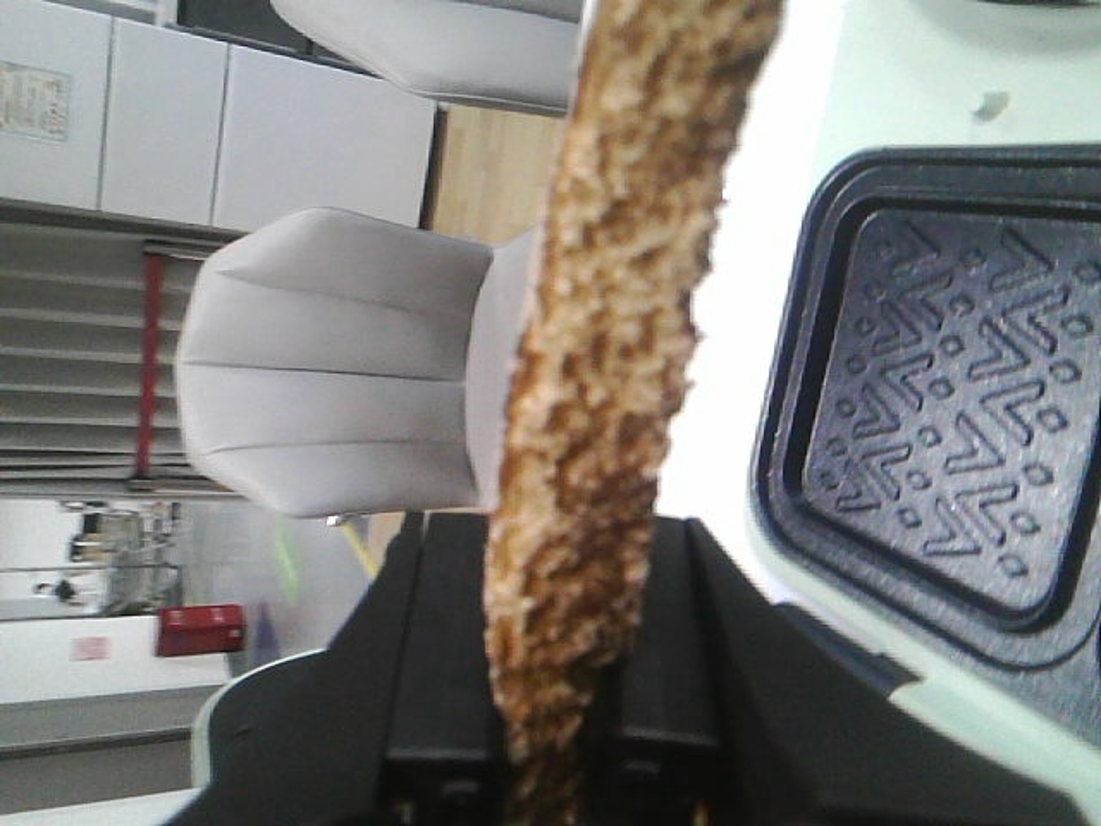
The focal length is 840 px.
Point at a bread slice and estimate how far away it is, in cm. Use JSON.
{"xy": [671, 67], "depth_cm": 7.0}
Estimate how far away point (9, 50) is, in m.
2.377
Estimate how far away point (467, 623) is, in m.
0.090
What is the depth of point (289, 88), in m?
2.725
